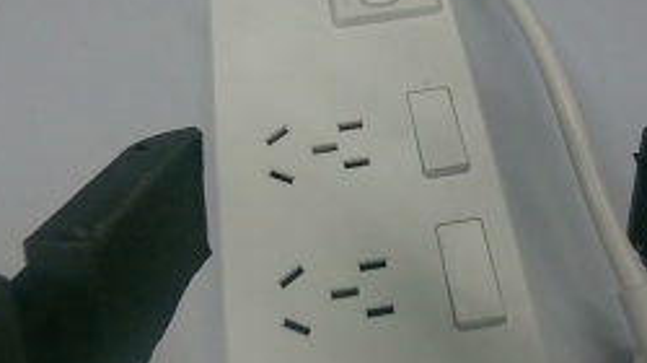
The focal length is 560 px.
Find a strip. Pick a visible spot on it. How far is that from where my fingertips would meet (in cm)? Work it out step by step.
Where the fingertips would meet: pixel (411, 156), depth ~ 11.2 cm
Strip: pixel (363, 242), depth ~ 16.1 cm
Forward = object depth - fingertip depth = 16.1 - 11.2 = 4.9 cm
Right of the fingertips ~ -1.0 cm
Down from the fingertips ~ 2.7 cm
Total distance = sqrt(forward**2 + right**2 + down**2) = sqrt(4.9**2 + (-1.0)**2 + 2.7**2) = 5.7 cm
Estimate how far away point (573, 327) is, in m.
0.173
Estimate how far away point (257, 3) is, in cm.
19.9
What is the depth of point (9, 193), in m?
0.198
